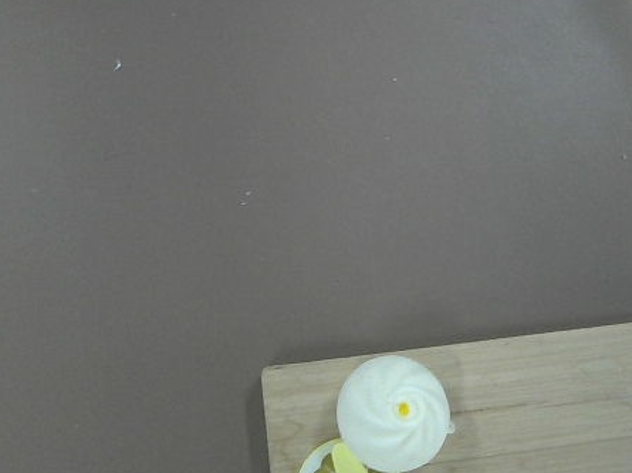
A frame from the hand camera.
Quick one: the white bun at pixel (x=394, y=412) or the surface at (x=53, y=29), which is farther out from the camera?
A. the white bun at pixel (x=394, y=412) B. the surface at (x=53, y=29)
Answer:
B
